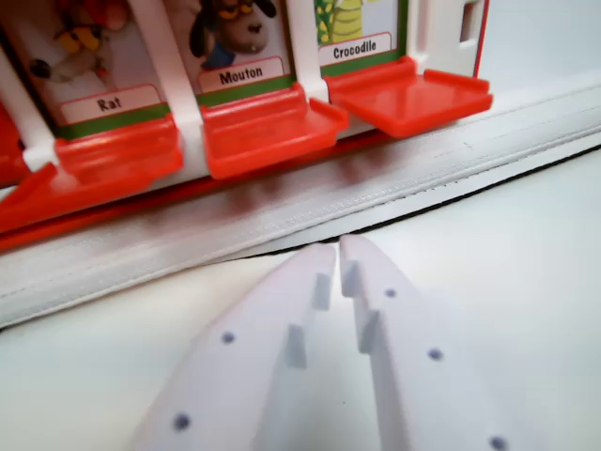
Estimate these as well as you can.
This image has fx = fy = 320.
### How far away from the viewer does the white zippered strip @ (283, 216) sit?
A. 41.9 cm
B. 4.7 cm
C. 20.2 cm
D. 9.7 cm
D. 9.7 cm

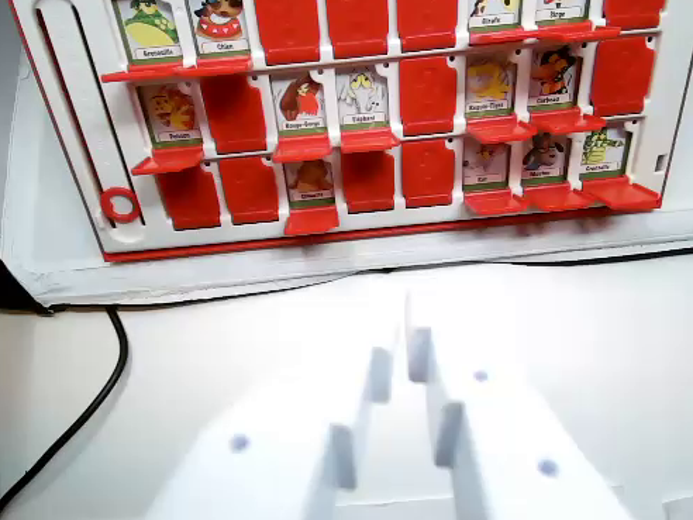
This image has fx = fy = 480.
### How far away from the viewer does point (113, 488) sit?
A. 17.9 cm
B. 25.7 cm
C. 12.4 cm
B. 25.7 cm

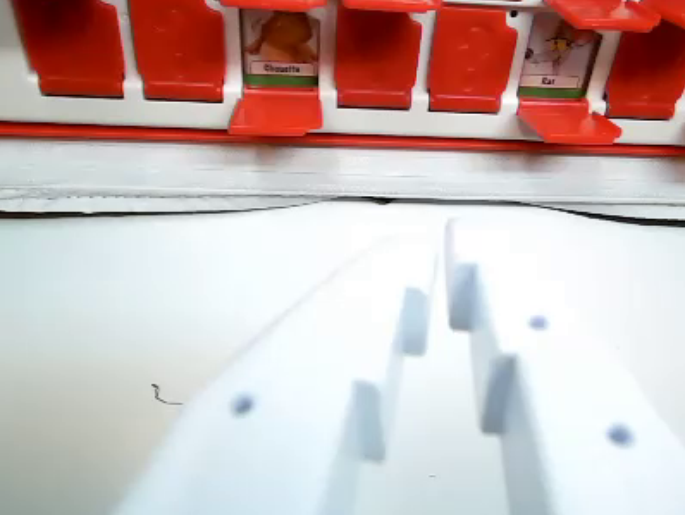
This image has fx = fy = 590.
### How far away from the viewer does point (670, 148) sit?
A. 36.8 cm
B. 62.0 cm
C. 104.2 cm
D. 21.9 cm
D. 21.9 cm

